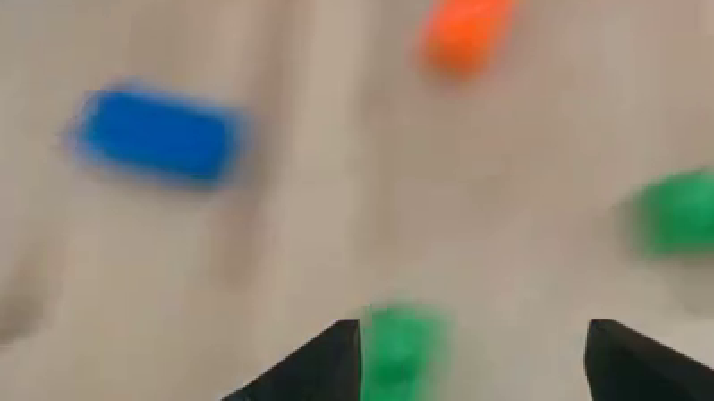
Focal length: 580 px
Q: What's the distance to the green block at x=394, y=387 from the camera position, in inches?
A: Depth: 8 in.
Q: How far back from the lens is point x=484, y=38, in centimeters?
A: Its depth is about 29 cm.
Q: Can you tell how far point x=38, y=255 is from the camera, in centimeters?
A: About 27 cm from the camera.
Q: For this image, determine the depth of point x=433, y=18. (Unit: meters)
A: Maybe 0.29 m.
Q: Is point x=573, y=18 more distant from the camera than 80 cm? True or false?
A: false
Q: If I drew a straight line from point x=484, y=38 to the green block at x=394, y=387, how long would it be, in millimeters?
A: roughly 175 mm
